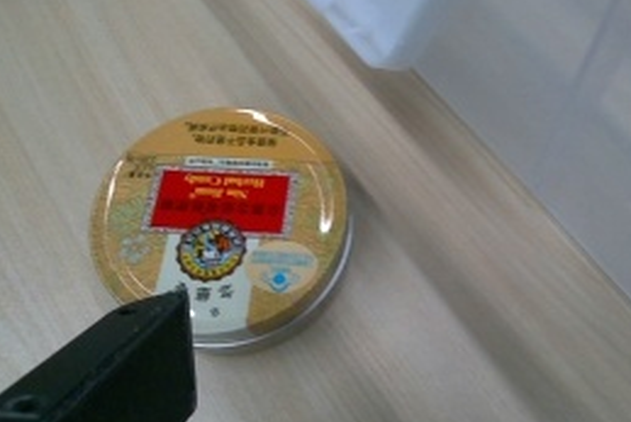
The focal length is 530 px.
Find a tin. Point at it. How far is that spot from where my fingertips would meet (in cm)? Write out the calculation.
Where the fingertips would meet: pixel (421, 303), depth ~ 11.2 cm
Tin: pixel (220, 225), depth ~ 14.3 cm
Ahead = object depth - fingertip depth = 14.3 - 11.2 = 3.1 cm
Right of the fingertips ~ -5.2 cm
Down from the fingertips ~ -1.9 cm
Total distance = sqrt(ahead**2 + right**2 + down**2) = sqrt(3.1**2 + (-5.2)**2 + (-1.9)**2) = 6.3 cm
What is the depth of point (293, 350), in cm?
15.4
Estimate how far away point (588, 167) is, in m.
0.178
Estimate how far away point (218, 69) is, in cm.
19.2
